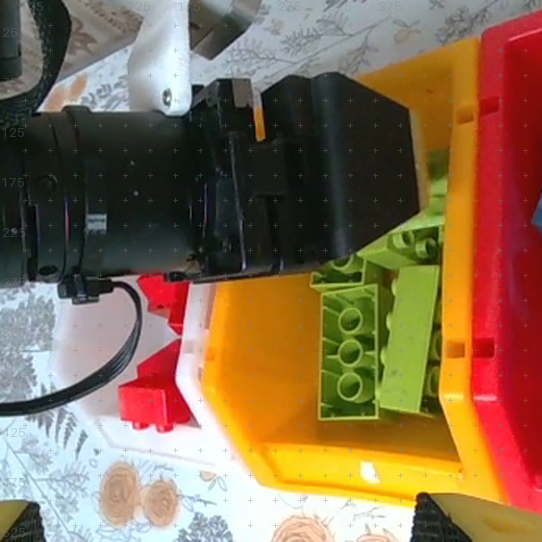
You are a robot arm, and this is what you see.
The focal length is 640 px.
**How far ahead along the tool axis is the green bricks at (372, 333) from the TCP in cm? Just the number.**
19.8

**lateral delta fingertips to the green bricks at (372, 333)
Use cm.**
right: 7.3

